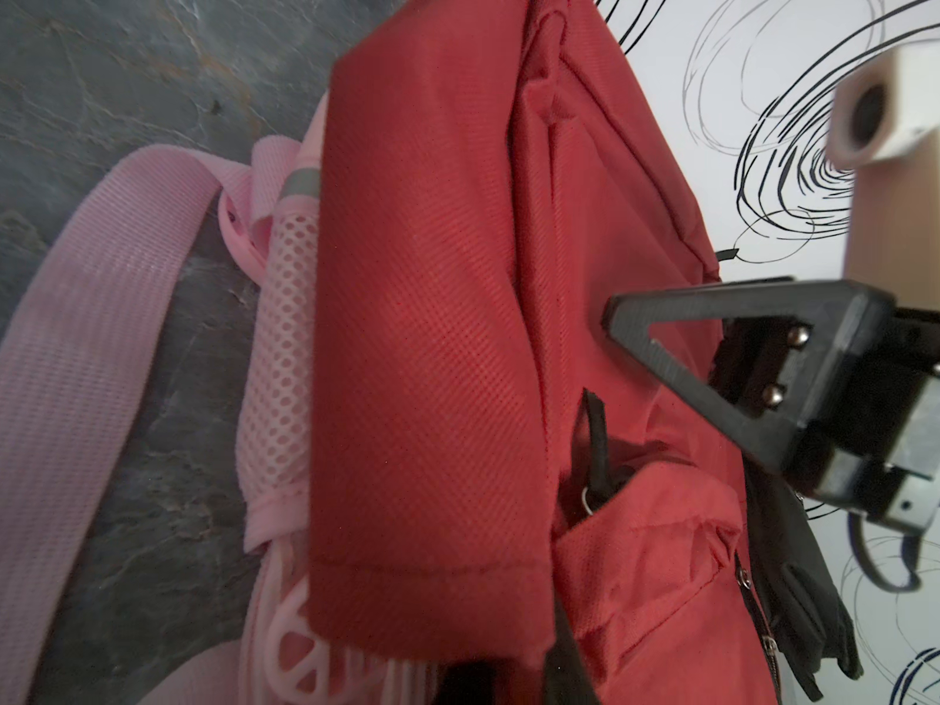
The fingertips would come level with the red fabric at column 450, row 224 after a forward move of 1.7 cm.
Measured from the fingertips, the pink strap at column 51, row 363 is 12.0 cm away.
To grasp the red fabric, the jaws have to slide left.
The gripper's vertical error to the red fabric, expressed in its own frame, is 7.5 cm up.
